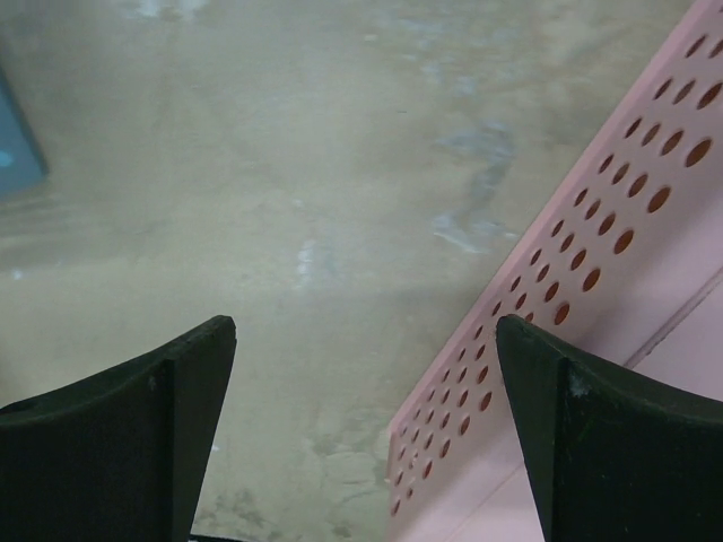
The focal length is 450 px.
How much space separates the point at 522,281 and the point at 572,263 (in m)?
0.031

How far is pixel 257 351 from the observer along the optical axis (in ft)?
0.845

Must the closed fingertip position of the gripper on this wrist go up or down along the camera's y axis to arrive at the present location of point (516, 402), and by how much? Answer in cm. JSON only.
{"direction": "down", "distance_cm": 2.1}

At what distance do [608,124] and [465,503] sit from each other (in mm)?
154

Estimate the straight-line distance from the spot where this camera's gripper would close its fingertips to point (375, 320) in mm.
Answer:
84

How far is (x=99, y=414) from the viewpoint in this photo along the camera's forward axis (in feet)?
0.248

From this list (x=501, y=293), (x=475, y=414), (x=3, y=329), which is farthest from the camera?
(x=3, y=329)

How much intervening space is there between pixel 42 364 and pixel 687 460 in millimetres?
359

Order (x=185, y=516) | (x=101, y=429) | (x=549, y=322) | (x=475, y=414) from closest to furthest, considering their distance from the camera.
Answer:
(x=101, y=429) < (x=185, y=516) < (x=549, y=322) < (x=475, y=414)

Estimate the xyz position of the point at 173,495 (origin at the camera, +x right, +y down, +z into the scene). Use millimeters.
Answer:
(-46, 51, 103)

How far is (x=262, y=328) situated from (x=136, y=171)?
4.10 inches

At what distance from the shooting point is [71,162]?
0.227 m

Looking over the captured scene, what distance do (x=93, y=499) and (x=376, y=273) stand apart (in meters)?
0.161

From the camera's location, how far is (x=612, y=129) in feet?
0.555

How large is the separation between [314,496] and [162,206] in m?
0.213

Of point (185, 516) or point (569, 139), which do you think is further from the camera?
point (569, 139)

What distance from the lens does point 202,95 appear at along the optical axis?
0.654 feet

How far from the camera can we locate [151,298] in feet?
0.838

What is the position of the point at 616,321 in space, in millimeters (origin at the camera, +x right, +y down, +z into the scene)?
(68, 12, 120)

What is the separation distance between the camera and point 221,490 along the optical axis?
32.0 centimetres

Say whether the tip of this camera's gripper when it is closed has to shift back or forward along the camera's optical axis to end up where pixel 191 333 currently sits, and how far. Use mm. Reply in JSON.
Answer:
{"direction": "back", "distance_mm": 24}

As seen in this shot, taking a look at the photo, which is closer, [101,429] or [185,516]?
[101,429]

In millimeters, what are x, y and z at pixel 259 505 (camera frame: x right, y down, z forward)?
(-80, 165, 319)

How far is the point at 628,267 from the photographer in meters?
0.123

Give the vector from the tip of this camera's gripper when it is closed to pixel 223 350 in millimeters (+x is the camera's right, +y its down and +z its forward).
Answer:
(-44, 7, -12)

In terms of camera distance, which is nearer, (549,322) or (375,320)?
(549,322)

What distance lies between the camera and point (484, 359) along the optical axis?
0.178m
